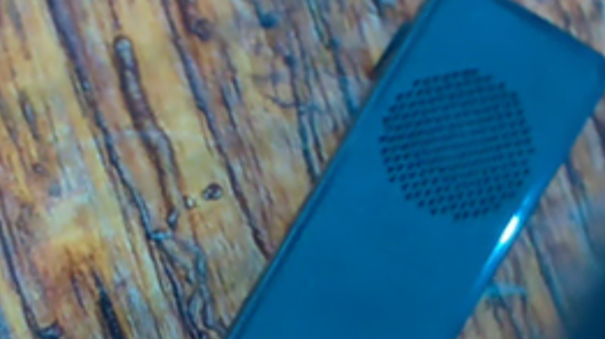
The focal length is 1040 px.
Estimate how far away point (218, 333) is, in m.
0.358
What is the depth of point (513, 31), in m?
0.306
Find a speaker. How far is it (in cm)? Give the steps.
Location: (490, 84)
Edges: (292, 227), (460, 327)
Span in the image = √((460 − 292)² + (327 − 227)²) = 196 px
True span ≈ 5.8 cm
Distance = focal length × true span / span in the image = 1040 × 5.8 / 196 = 30.8 cm
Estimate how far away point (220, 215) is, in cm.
35.5
